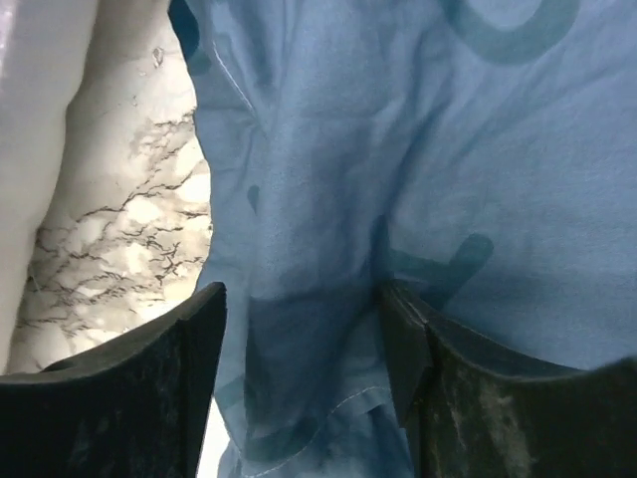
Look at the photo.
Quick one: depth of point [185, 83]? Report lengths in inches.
roughly 6.9 inches
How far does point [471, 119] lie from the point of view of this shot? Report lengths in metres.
roughly 0.123 metres
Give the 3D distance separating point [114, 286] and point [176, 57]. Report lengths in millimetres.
roughly 124 millimetres
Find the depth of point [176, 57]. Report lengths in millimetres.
roughly 176 millimetres
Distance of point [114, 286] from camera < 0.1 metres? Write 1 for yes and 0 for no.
0
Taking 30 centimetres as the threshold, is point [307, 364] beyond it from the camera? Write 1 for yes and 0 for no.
0
